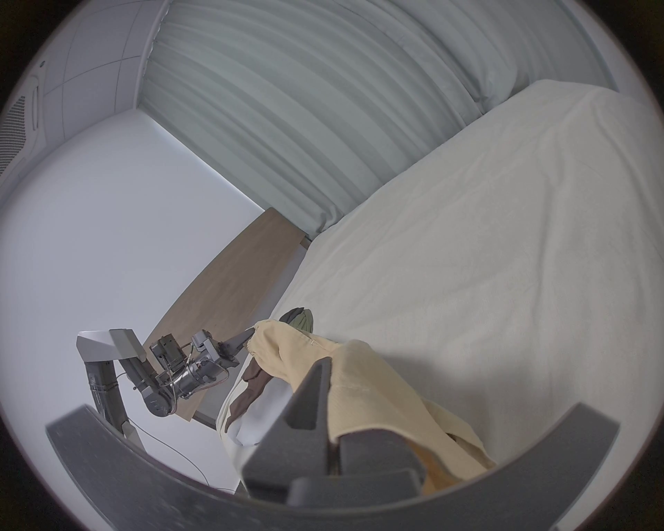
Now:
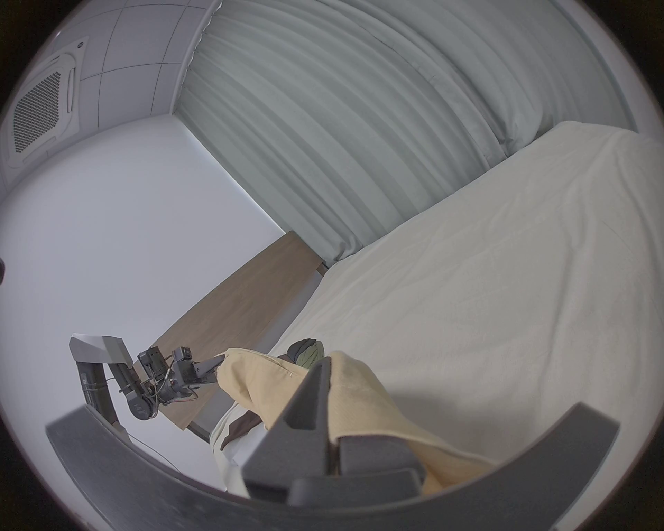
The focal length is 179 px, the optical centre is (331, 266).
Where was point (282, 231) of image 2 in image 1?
[262, 209]
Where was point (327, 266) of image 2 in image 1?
[310, 238]
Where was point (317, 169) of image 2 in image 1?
[289, 141]
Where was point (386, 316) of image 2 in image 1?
[369, 273]
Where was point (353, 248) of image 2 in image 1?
[334, 217]
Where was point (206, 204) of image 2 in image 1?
[180, 191]
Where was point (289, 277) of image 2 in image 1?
[273, 253]
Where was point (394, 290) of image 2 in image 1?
[375, 248]
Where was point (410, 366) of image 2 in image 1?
[396, 316]
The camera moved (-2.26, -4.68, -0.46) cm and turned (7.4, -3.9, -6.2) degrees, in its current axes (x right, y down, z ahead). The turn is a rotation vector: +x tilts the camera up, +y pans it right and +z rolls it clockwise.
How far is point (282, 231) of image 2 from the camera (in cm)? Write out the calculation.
Match in image 1: (262, 209)
Lens distortion: small
Corrected for the turn = (262, 209) rotated by (-7.4, 3.9, 6.2) degrees = (283, 229)
Shift in y = 229 - 231 = -2 px, too small to triangulate
Estimated depth ≈ 154.5 cm
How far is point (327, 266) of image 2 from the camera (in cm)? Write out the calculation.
Match in image 1: (310, 238)
Lens distortion: small
Corrected for the turn = (310, 238) rotated by (-7.4, 3.9, 6.2) degrees = (324, 260)
Shift in y = 260 - 266 = -6 px, too small to triangulate
Estimated depth ≈ 155.2 cm
